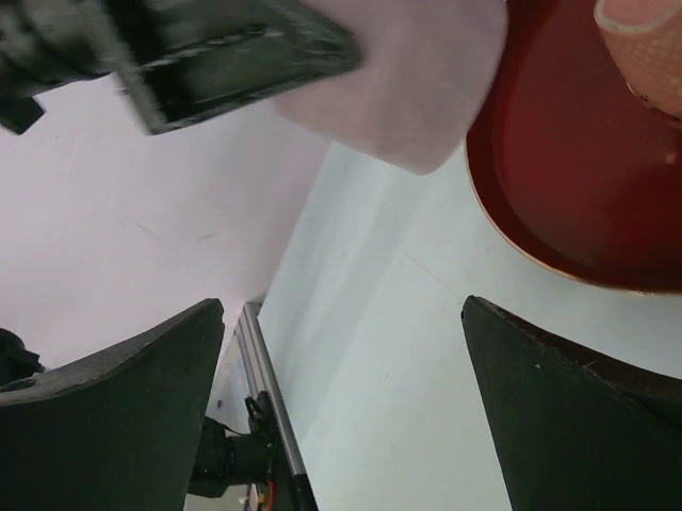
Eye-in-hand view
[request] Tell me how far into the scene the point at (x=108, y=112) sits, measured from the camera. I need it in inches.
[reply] Around 23.1 in.
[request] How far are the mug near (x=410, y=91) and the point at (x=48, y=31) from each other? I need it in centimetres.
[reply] Roughly 16.3 cm in a straight line.
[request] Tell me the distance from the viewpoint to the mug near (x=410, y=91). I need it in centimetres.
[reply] Estimated at 18.2 cm.
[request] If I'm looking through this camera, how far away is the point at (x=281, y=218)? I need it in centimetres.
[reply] Its depth is about 77.6 cm.
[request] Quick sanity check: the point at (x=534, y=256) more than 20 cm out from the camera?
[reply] Yes
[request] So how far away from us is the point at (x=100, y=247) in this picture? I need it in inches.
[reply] The depth is 26.9 in.
